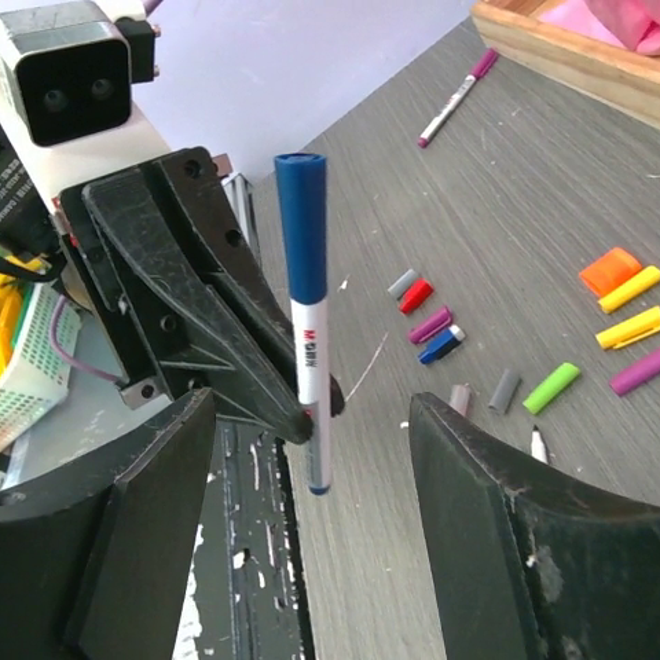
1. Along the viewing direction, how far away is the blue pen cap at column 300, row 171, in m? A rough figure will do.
roughly 0.12 meters
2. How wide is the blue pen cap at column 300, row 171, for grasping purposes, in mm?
roughly 11 millimeters
